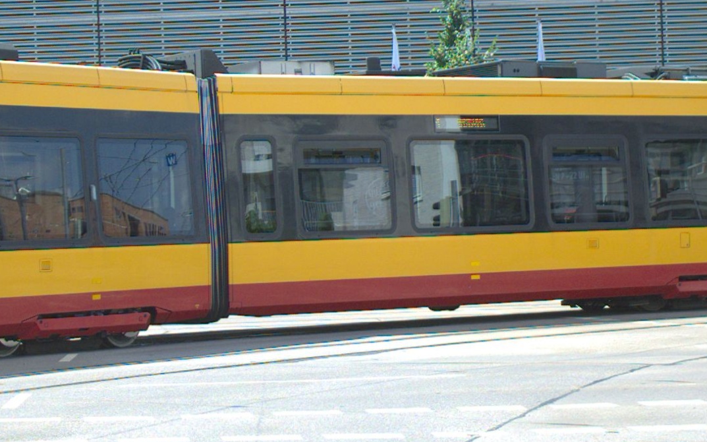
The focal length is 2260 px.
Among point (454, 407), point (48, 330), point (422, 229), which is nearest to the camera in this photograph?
point (454, 407)

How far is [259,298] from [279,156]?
5.88 ft

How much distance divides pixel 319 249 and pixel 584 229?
14.3 ft

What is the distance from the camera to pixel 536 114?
30.9 m

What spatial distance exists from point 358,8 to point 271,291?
37.0 m

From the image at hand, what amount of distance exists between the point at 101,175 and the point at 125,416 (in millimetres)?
12690

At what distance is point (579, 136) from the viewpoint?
103ft

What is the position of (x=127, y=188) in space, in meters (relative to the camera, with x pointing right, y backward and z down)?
(-2.63, -26.16, -0.38)

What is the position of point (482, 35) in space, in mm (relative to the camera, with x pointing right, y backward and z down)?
(3207, -56431, -4563)

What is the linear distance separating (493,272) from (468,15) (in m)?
35.0

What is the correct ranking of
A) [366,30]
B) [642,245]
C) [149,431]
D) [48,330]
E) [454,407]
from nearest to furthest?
[149,431], [454,407], [48,330], [642,245], [366,30]

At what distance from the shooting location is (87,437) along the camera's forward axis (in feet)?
50.5

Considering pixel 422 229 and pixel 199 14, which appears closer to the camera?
pixel 422 229

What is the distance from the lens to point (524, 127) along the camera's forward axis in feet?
100

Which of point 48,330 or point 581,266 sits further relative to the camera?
point 581,266

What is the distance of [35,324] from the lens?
985 inches

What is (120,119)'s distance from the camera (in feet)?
86.2

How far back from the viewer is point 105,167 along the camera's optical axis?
29.3 meters

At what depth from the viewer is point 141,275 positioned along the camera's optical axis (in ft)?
86.6

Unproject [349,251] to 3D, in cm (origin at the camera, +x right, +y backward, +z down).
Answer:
(-5, -2895, 39)

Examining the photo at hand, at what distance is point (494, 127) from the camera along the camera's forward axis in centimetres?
3042

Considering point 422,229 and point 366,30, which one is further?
point 366,30

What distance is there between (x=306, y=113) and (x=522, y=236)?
3.73m
